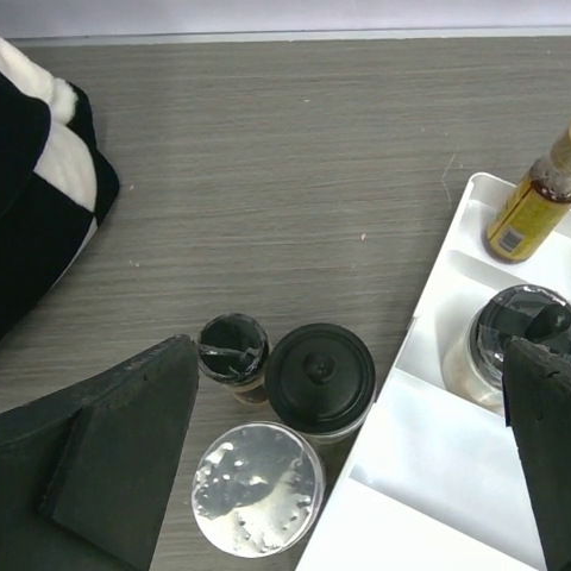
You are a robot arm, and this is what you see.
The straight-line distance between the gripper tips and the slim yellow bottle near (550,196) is 23.4 cm.
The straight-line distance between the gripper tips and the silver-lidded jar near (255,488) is 11.3 cm.
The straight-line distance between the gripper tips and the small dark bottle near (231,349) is 15.6 cm.
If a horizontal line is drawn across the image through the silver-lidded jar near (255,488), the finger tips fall above it.
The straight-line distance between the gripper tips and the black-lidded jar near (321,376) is 13.5 cm.
